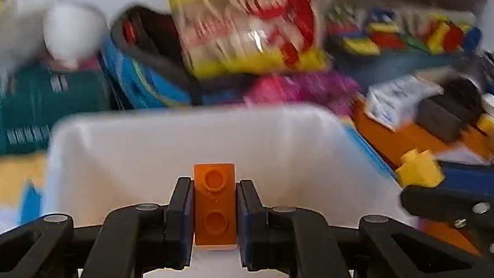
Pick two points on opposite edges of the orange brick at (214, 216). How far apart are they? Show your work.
Actual size ≈ 3.1 cm
Opposite edges: (214, 163), (215, 249)
Size in pixels = √((215 − 214)² + (249 − 163)²) = 86 px
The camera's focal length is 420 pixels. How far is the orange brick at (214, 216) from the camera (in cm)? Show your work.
Distance = focal length × actual size / size in pixels = 420 × 3.1 / 86 = 15.1 cm
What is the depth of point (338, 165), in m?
0.388
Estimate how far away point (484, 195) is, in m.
0.167
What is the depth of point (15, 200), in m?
0.425
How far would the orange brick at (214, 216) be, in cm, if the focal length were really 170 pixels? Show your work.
Distance = focal length × actual size / size in pixels = 170 × 3.1 / 86 = 6.1 cm
